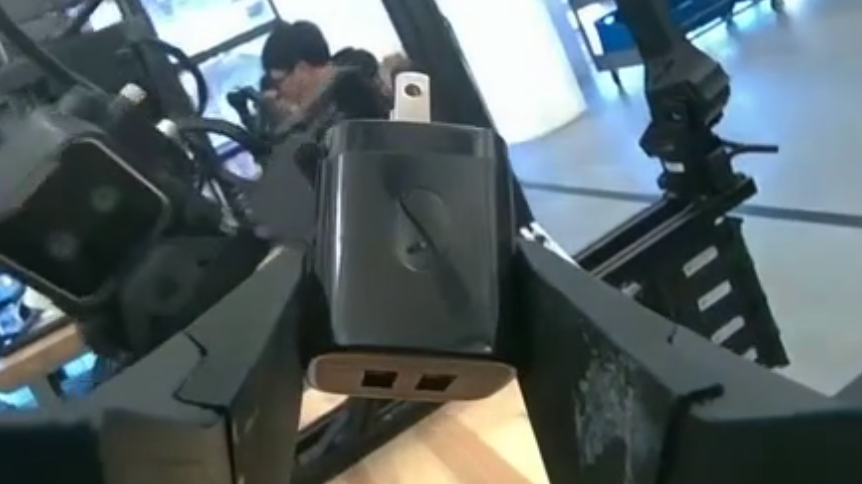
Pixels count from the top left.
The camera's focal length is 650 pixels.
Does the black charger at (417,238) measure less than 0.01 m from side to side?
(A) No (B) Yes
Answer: A
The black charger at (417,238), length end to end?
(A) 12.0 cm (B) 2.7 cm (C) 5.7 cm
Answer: C
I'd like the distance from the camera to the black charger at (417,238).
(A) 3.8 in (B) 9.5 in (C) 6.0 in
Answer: A
